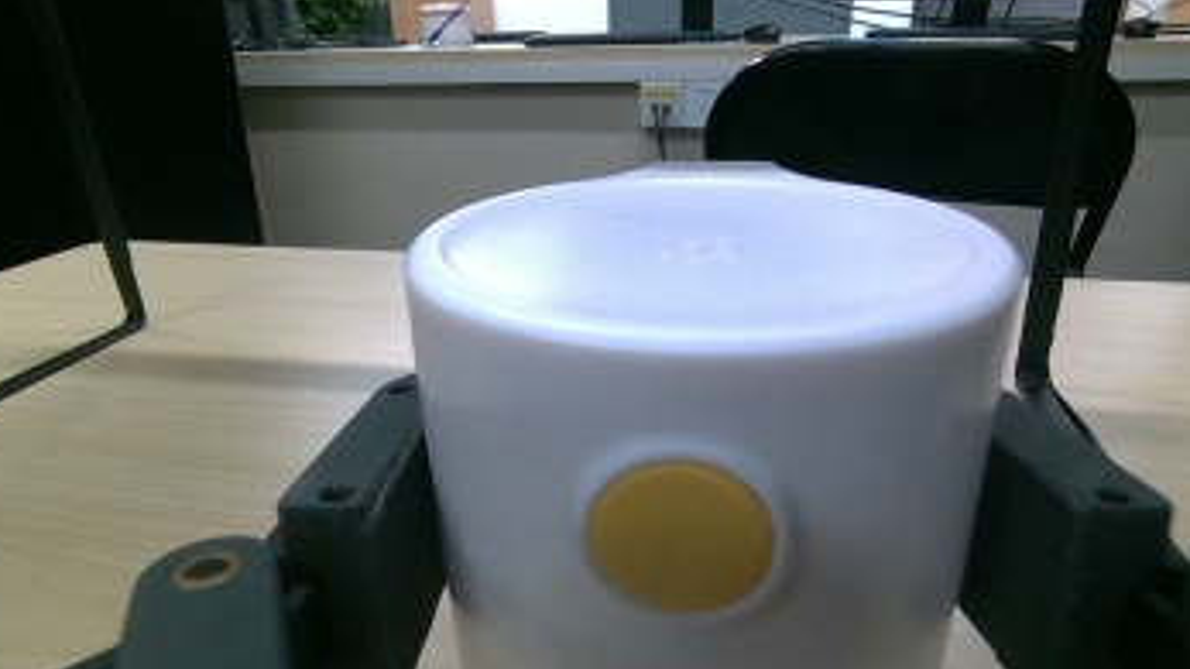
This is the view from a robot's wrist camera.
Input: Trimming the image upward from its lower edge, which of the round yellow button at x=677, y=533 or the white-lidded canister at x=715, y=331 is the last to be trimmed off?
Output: the white-lidded canister
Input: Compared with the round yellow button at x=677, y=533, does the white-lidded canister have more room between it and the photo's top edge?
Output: no
